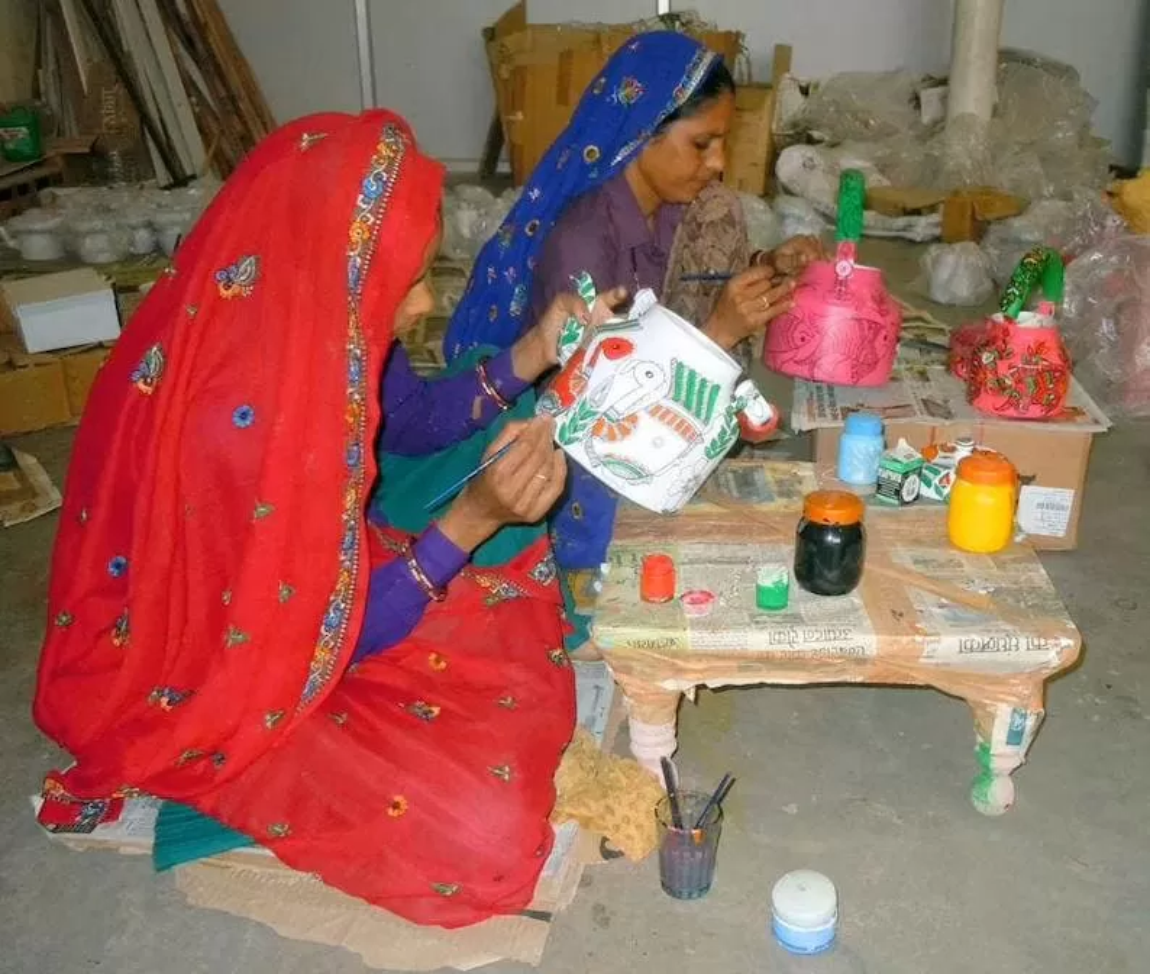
**the depth at the black paint jar at pixel [830, 542]? (in m)**
2.1 metres

**the depth at the white unpainted pot at pixel [651, 403]? (in m)**
2.1 metres

**the depth at the glass tumbler with brushes? (in m)**
2.1 metres

**the depth at the pink painted kettle at pixel [839, 312]? (in m)**
2.7 metres

